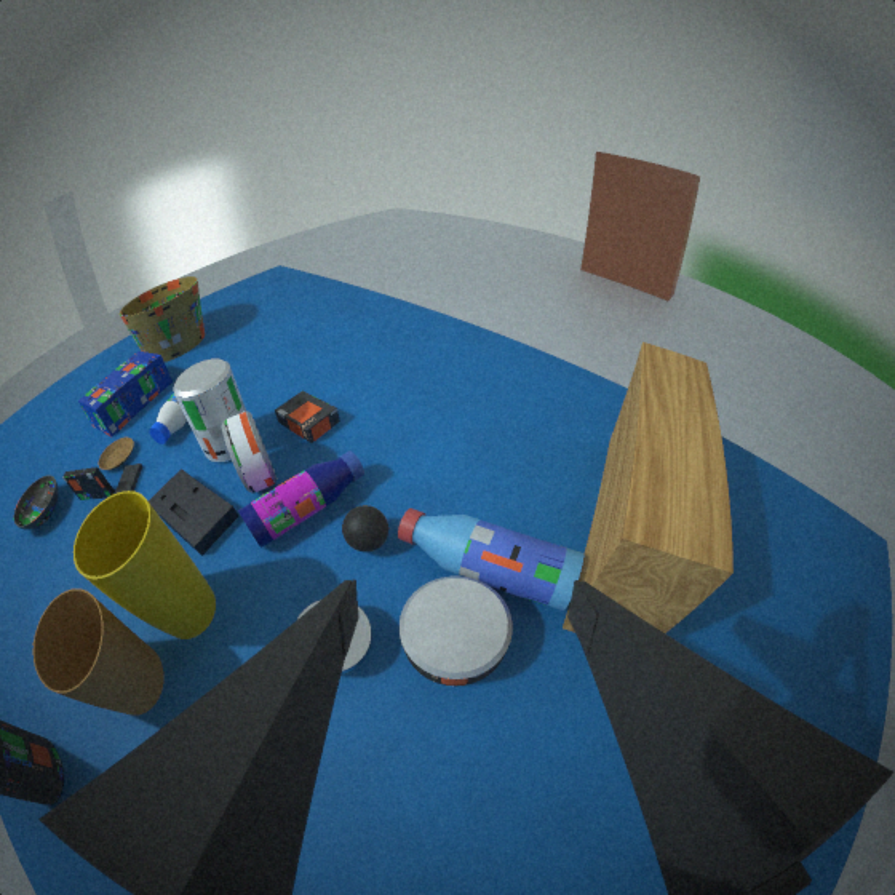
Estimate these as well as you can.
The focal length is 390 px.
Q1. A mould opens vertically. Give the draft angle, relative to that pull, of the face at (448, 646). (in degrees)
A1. 90

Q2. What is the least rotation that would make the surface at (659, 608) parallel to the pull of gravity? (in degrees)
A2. 0

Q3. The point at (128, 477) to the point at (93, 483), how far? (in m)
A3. 0.053

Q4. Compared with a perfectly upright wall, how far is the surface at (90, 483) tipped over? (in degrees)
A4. 0

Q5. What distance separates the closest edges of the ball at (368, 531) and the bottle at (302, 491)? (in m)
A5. 0.032

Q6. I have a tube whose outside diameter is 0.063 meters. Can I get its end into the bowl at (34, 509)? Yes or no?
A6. yes

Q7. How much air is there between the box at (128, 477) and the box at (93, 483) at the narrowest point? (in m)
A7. 0.008

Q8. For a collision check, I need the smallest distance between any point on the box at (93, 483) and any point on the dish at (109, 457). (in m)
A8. 0.033

